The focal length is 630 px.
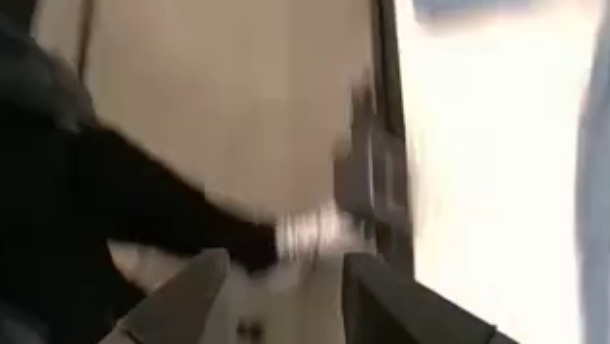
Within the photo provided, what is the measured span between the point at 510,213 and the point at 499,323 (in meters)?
0.062

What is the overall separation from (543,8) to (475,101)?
0.068 m

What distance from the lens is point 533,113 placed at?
0.384 meters

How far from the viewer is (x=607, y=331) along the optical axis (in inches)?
12.81

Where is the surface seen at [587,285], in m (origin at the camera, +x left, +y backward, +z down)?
(-0.141, -0.337, 0.057)

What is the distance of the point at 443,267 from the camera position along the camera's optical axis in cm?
38.2

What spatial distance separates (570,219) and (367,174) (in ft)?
0.355

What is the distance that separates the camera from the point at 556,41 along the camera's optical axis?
39.0 cm

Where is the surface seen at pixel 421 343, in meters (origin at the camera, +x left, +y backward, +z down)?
(-0.014, -0.077, 0.020)

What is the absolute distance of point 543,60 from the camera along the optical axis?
39.0cm

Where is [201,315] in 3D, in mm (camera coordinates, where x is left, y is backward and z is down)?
(13, -76, 18)

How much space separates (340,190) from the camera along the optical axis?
37.1cm

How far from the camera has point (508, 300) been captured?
355 millimetres

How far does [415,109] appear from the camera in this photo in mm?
426

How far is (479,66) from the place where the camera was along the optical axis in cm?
41.1

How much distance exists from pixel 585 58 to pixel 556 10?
3.9cm
